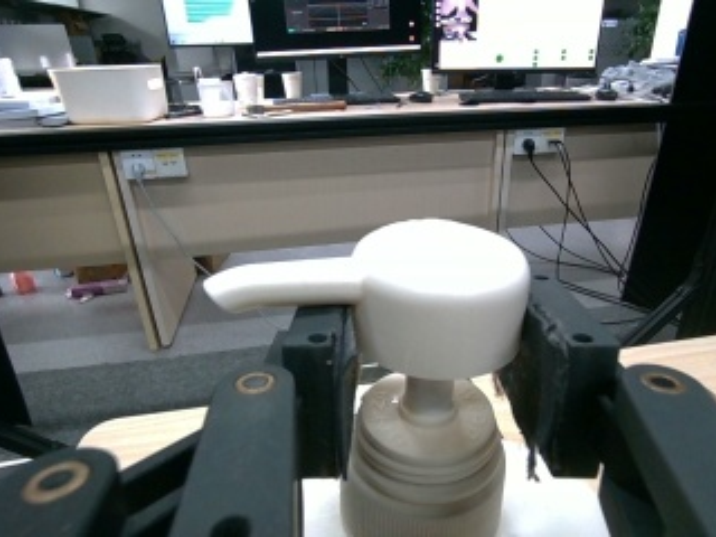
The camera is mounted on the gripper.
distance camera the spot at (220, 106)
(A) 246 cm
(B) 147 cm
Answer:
B
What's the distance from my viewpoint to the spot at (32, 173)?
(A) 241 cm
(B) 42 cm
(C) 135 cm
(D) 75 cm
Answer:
C
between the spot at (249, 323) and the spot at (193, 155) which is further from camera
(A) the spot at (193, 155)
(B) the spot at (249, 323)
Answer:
B
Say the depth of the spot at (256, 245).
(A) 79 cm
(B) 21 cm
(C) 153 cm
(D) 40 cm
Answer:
C
